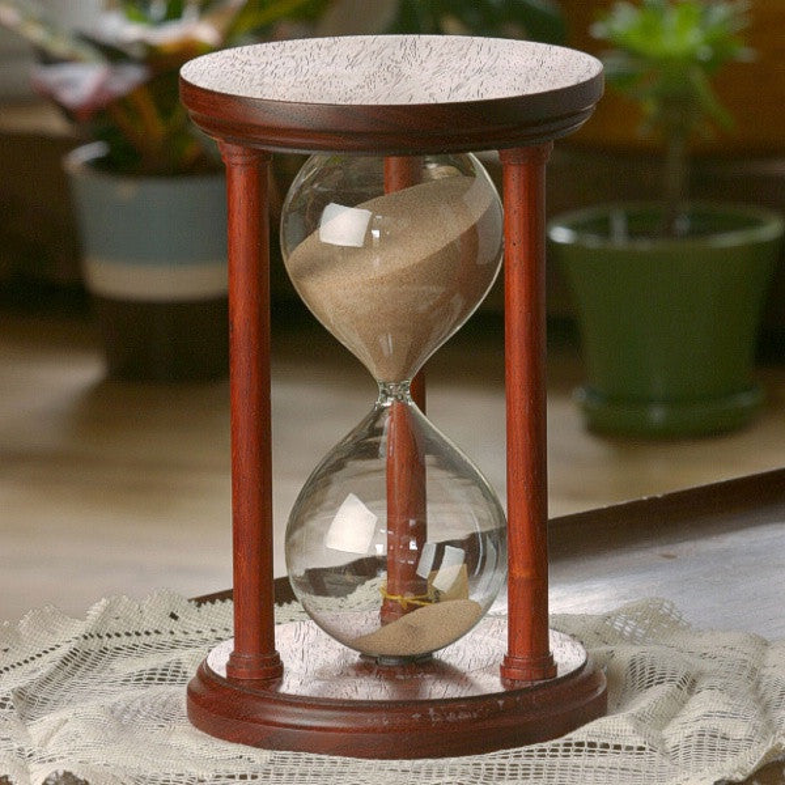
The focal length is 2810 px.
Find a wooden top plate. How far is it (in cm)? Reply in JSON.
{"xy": [393, 94], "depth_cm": 100.4}
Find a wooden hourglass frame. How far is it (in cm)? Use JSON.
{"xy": [401, 131], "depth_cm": 99.5}
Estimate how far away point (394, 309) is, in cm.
103.3
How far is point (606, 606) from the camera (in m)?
1.218
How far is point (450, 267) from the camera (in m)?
1.031
